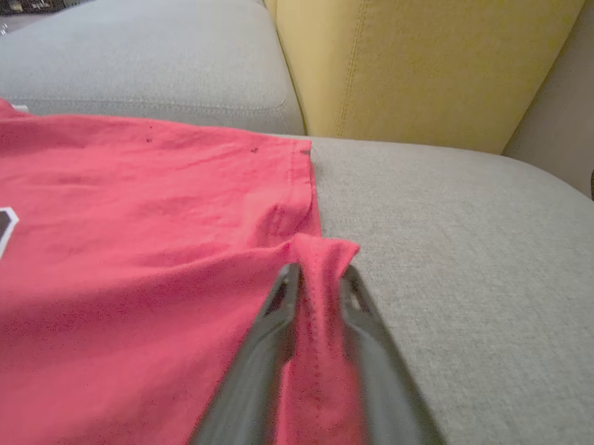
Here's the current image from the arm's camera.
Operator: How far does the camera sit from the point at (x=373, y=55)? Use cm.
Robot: 37.7 cm
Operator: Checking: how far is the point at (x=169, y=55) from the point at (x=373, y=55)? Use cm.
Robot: 32.5 cm
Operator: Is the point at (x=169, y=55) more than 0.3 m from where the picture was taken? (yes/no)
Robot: Yes
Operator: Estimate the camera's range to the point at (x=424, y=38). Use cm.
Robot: 36.1 cm
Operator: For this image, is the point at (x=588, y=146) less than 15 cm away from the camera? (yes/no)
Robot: No
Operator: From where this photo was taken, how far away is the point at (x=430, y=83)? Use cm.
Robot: 39.4 cm
